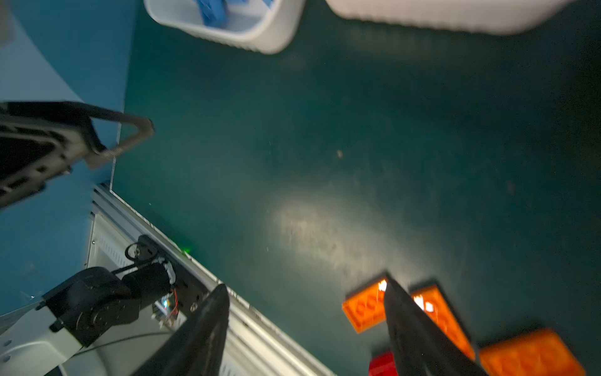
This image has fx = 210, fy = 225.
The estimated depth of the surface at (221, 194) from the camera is fourteen inches.
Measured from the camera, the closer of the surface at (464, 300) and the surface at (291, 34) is the surface at (464, 300).
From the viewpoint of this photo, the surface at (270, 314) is thirteen inches away.
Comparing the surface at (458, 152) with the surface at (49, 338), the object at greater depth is the surface at (49, 338).
